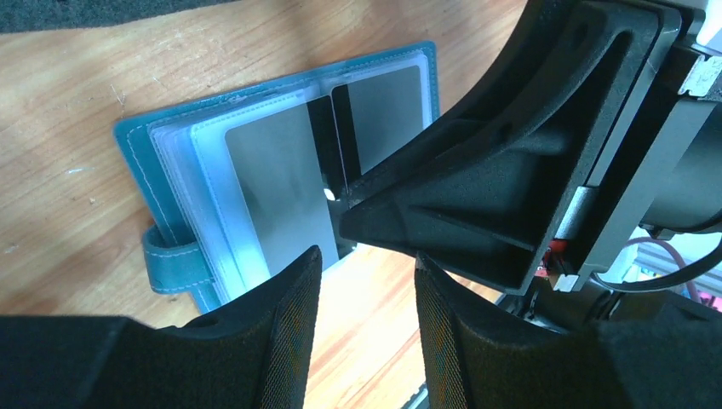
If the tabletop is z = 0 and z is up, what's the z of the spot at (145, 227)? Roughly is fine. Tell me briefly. The spot at (145, 227) is 0 inches above the tabletop.
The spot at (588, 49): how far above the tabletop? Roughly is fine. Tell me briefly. Measured up from the tabletop, the spot at (588, 49) is at 4 inches.
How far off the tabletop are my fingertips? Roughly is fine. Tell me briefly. To bring its tips level with the tabletop, the hand must descend 2 inches.
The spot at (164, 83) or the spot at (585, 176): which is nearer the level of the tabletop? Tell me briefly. Of the spot at (164, 83) and the spot at (585, 176), the spot at (164, 83) is lower.
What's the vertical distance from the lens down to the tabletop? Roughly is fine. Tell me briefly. The lens's height over the tabletop is 6 inches.
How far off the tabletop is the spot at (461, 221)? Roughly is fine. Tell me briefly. Measured up from the tabletop, the spot at (461, 221) is at 3 inches.
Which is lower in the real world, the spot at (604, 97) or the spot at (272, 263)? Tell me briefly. Of the spot at (604, 97) and the spot at (272, 263), the spot at (272, 263) is lower.
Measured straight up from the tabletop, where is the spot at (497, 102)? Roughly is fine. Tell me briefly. Relative to the tabletop, the height of the spot at (497, 102) is 3 inches.
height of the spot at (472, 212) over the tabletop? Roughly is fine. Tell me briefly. Relative to the tabletop, the height of the spot at (472, 212) is 3 inches.
